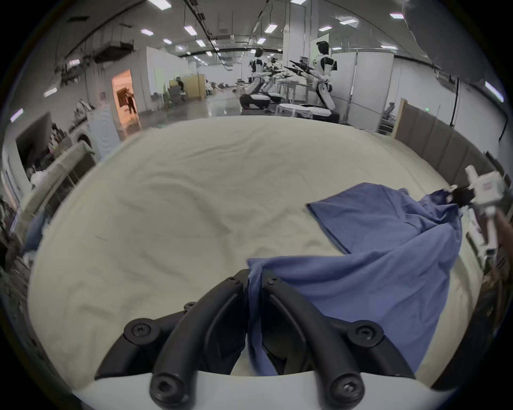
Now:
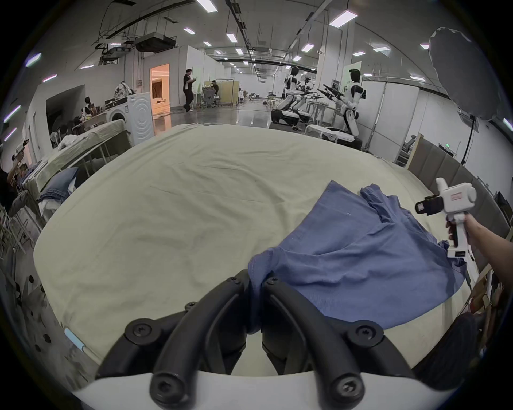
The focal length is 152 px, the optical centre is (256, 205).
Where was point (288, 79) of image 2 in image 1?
[253, 61]
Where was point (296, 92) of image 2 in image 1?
[263, 74]
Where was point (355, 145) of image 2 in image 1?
[333, 119]
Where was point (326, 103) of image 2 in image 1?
[296, 81]
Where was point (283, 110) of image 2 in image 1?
[252, 95]
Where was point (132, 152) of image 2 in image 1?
[83, 182]
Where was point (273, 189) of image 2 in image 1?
[215, 209]
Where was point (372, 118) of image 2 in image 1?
[347, 90]
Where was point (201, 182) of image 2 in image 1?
[129, 216]
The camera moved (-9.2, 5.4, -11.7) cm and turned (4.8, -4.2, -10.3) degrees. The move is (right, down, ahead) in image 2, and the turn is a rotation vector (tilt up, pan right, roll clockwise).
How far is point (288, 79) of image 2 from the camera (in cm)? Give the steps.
In image 1: (253, 61)
Lens distortion: too large to triangulate
Depth by eye ≈ 273.8 cm
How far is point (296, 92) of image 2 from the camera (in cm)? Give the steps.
In image 1: (263, 74)
Lens distortion: too large to triangulate
Depth by eye ≈ 287.5 cm
